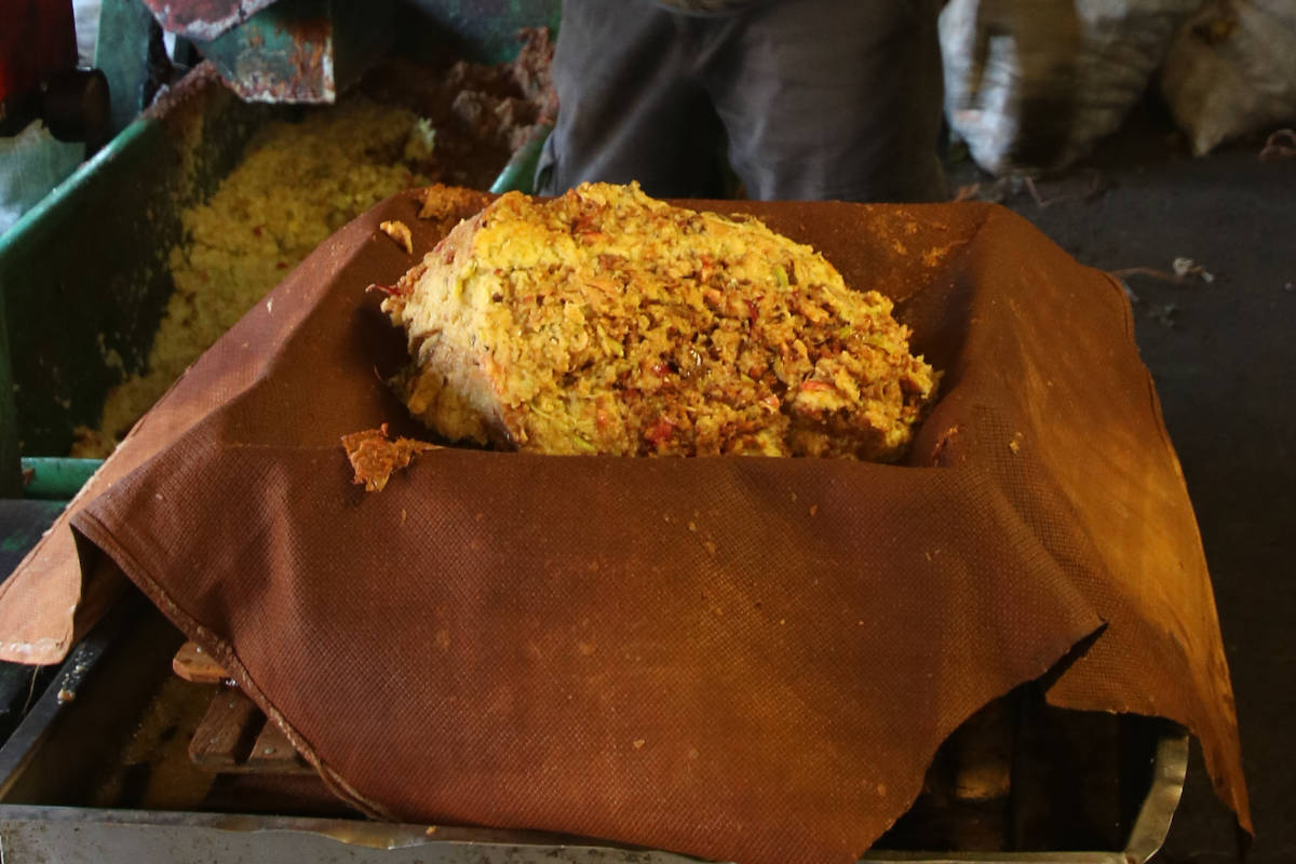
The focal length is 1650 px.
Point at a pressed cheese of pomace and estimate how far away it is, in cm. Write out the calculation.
Pixel: (648, 336)
Edges: (383, 300), (935, 375)
Size in pixels = sqrt((935 - 383)^2 + (375 - 300)^2) = 557 px
Actual size: about 50.0 cm
Distance = focal length * actual size / size in pixels = 1650 * 50.0 / 557 = 148.1 cm
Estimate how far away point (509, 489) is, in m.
1.283
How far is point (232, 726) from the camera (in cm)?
134.5
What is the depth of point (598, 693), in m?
1.237
